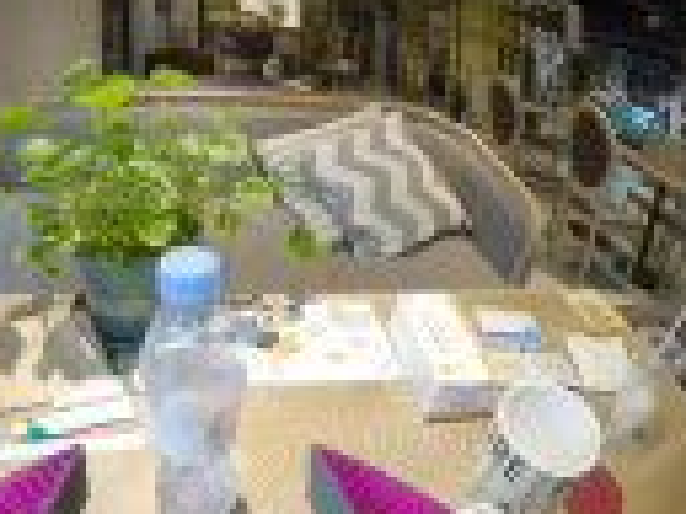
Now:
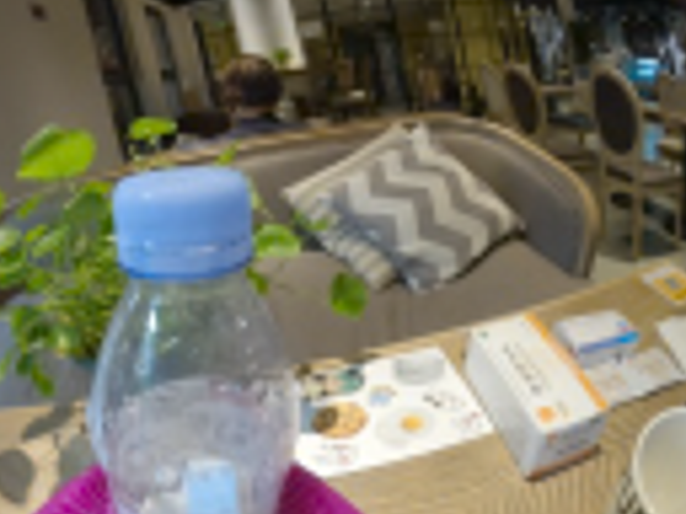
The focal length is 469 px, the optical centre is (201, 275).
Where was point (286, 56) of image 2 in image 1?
[283, 13]
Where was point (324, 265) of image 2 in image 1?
[285, 217]
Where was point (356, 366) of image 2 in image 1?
[298, 304]
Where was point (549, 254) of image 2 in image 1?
[489, 256]
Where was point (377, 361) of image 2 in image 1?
[316, 304]
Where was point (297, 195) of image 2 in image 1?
[267, 149]
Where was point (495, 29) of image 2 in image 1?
[495, 36]
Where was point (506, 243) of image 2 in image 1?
[451, 236]
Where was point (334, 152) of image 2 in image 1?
[310, 118]
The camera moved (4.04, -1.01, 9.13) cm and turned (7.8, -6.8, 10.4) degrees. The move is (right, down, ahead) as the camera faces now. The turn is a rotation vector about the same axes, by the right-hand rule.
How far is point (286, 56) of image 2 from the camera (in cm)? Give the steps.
Match in image 1: (283, 13)
Lens distortion: too large to triangulate
Depth ≈ 453.2 cm
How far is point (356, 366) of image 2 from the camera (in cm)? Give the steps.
Match in image 1: (298, 304)
Lens distortion: too large to triangulate
Depth ≈ 47.3 cm
